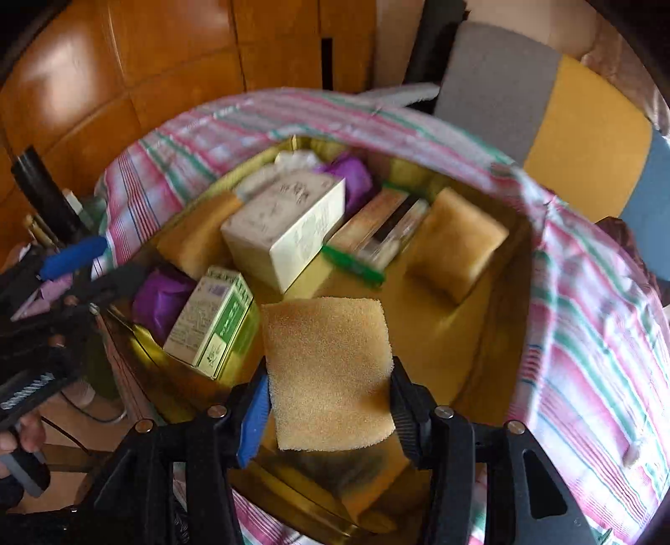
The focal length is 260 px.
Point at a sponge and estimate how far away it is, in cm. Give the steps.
Pixel: (329, 358)
Edge pixels: (269, 381), (392, 366)
Size in the image = sqrt((392 - 269)^2 + (381 - 366)^2) = 124 px
Physical size: about 5.1 cm
Distance from the camera = focal length * physical size / size in the image = 260 * 5.1 / 124 = 10.7 cm
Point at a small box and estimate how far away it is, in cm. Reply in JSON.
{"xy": [201, 337], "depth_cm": 14.2}
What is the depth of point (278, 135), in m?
0.353
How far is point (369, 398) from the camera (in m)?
0.098
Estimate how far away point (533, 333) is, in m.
0.161
